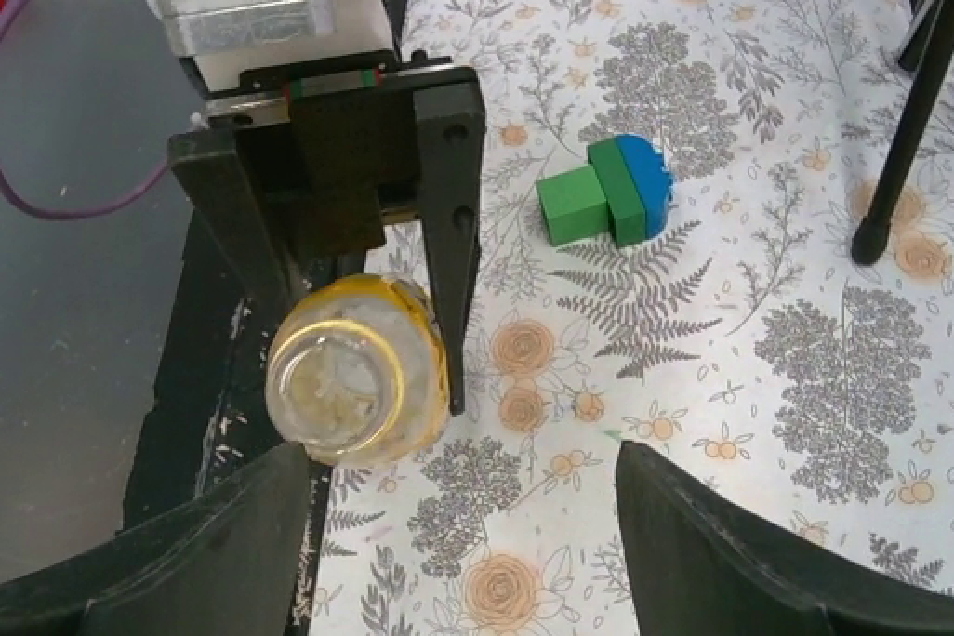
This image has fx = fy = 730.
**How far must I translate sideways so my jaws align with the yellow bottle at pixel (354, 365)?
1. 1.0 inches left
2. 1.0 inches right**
1

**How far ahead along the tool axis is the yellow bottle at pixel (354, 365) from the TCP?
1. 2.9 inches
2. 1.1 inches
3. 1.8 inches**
2

